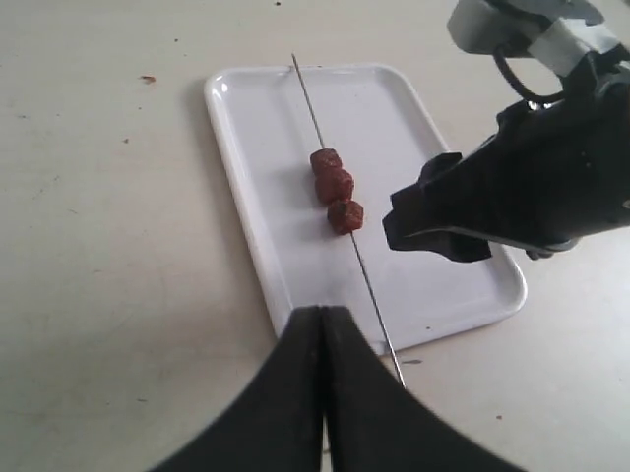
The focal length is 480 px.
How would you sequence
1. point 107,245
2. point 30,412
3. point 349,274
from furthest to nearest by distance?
1. point 349,274
2. point 107,245
3. point 30,412

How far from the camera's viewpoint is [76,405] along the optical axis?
254mm

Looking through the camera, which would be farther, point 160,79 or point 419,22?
point 419,22

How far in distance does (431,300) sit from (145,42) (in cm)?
31.8

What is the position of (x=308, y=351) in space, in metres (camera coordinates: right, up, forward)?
(-0.001, -0.026, 0.093)

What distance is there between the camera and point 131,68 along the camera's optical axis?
1.309 feet

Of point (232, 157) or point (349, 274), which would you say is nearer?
point (349, 274)

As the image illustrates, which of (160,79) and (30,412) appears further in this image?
(160,79)

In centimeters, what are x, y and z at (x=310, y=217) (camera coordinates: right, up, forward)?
(-0.2, -0.3, 35.7)

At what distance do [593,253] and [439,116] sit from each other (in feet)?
0.581

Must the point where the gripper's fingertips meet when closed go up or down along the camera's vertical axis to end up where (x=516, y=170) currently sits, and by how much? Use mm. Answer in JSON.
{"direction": "up", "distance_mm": 50}

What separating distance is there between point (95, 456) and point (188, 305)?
0.297ft

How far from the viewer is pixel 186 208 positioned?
1.104ft

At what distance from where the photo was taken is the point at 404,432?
0.067 metres

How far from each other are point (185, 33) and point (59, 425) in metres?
0.330

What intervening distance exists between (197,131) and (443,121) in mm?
229

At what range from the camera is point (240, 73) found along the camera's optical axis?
0.414 m

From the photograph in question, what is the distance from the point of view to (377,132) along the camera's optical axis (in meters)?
0.425

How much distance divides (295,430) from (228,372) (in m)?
0.227

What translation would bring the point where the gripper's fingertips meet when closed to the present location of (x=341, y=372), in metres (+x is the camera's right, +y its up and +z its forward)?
(0.003, 0.004, -0.034)

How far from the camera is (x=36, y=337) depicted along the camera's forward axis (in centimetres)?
26.8

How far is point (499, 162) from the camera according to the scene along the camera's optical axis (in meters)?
0.204

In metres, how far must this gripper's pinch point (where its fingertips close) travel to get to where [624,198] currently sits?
0.124

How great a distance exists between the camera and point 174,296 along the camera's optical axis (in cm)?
29.9

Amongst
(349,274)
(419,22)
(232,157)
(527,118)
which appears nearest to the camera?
(527,118)

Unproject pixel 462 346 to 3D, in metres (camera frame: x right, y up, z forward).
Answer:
(0.101, -0.090, 0.330)

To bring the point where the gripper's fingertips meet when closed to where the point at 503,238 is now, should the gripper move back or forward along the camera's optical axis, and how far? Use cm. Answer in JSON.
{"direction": "forward", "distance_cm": 9.0}
